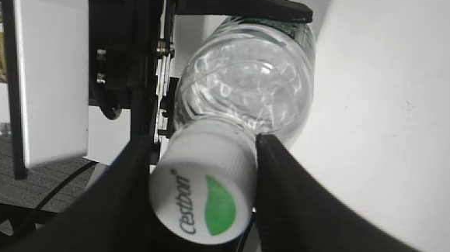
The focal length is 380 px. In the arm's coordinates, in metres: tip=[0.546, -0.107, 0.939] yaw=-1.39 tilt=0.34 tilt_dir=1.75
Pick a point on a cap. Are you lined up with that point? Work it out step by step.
Cap: at (203, 197)
Going straight down, the gripper lands at: (204, 165)
Offset right in the picture ≈ 0.004 m
Offset up in the picture ≈ -0.001 m
Picture right, in the arm's axes = (cos(yaw), sin(yaw)) = (cos(-1.39), sin(-1.39)) = (0.180, -0.984)
Picture up, in the arm's axes = (-sin(yaw), cos(yaw)) = (0.984, 0.180)
Move = offset right × picture right + offset up × picture up = 0.004 × (0.180, -0.984) + (-0.001) × (0.984, 0.180) = (0.000, -0.004) m
New position = tip + move = (0.546, -0.107) + (0.000, -0.004) = (0.546, -0.111) m
Length of the move = √(0.000² + (-0.004)²) = 0.004 m
Lined up (within 0.02 m)? 0.004 < 0.02, so yes
